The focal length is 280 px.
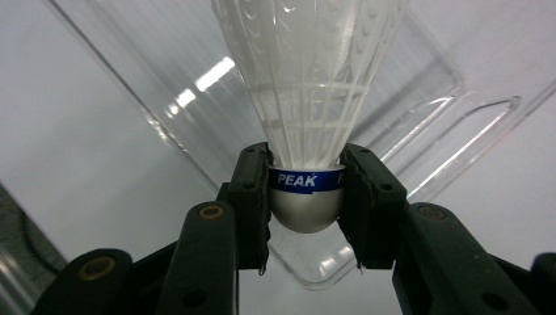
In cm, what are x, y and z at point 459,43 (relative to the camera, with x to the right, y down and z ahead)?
(11.9, -7.3, 18.2)

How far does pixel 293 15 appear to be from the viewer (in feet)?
0.230

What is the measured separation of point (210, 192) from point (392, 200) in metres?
0.124

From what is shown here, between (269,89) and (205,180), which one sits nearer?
(269,89)

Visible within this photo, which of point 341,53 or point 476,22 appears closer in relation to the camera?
point 341,53

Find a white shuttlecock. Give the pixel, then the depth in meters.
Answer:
(306, 99), 0.080 meters

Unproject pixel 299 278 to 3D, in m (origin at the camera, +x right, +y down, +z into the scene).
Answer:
(0.014, 0.076, 0.177)

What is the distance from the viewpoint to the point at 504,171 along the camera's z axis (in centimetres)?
18.3

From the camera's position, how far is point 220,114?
176 mm

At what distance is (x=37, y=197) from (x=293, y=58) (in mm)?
187

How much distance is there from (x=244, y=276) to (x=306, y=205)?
4.24 inches

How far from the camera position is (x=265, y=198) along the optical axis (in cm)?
8.5

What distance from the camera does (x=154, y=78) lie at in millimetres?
174

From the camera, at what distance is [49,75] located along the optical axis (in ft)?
0.567

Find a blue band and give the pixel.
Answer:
(306, 180)

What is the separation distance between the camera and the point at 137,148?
17.4 cm

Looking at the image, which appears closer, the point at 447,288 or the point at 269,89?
the point at 447,288

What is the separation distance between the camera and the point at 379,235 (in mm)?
77

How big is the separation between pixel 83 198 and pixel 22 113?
0.210 feet
